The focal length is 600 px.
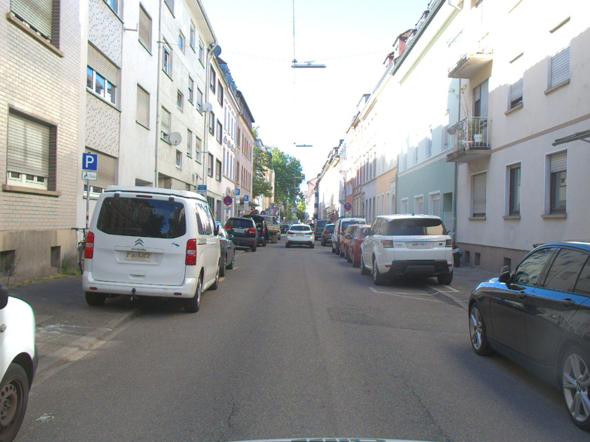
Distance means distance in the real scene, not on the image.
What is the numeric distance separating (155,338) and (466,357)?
399cm

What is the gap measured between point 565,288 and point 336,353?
266cm

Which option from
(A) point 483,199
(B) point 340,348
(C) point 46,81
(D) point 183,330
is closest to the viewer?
(B) point 340,348

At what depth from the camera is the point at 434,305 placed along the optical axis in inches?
447

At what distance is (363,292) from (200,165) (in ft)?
81.4

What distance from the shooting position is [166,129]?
27.1m

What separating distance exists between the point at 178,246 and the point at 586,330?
6471mm

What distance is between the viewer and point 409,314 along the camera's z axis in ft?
33.2

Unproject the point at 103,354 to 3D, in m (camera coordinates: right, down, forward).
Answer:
(-2.23, 1.49, 7.01)

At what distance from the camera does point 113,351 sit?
7083 millimetres

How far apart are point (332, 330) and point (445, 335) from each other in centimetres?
159

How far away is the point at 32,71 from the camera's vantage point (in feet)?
40.7

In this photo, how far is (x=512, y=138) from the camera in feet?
55.8

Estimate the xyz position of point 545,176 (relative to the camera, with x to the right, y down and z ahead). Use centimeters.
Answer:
(623, -106, 1467)

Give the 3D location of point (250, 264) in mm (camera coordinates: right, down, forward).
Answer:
(-1618, 1489, 21604)

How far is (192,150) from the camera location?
1316 inches

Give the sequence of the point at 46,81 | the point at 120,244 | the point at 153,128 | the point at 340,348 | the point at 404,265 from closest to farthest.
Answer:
the point at 340,348
the point at 120,244
the point at 46,81
the point at 404,265
the point at 153,128

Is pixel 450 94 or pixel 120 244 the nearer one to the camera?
pixel 120 244

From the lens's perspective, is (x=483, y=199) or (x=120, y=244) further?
(x=483, y=199)

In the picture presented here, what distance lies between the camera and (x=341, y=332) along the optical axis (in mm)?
8288

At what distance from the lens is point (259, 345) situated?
7.41 m

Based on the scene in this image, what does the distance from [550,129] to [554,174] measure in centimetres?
108

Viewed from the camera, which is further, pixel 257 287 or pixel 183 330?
pixel 257 287
